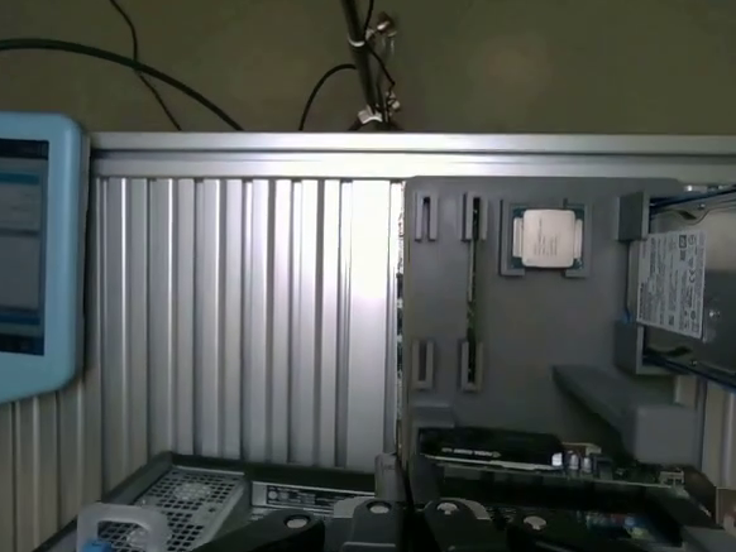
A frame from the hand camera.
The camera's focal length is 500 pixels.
1. Check: the point at (444, 414) nearer than 30cm to camera?
No.
2. Estimate how far the point at (214, 421) lies from the point at (172, 177) in the physical scene. [cm] Tell me briefly.
Looks like 20.3cm.
3. Has the point at (214, 421) got more than 20cm of space between it and the camera?
Yes.
4. How far does the camera sit from the point at (25, 264) in cm? Tell me briefly.
37.7cm.
5. Estimate how far from the lens the point at (564, 54) is. [cm] Tell me briefly.
Roughly 122.1cm from the viewpoint.
6. What distance separates the point at (172, 177) from the camera in cm? Tell me briefly.
Around 40.5cm.
7. the depth at the point at (624, 14) in cm? Tell me briefly.
Roughly 121.3cm from the viewpoint.
